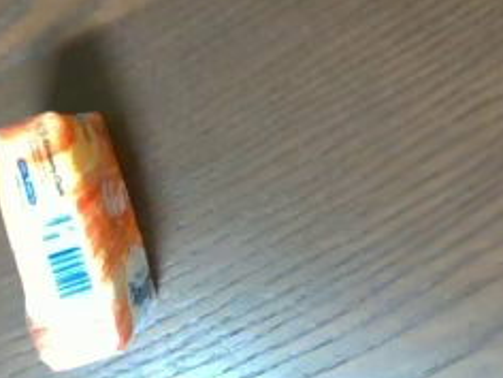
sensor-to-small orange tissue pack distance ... 21 cm
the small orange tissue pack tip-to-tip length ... 7 cm
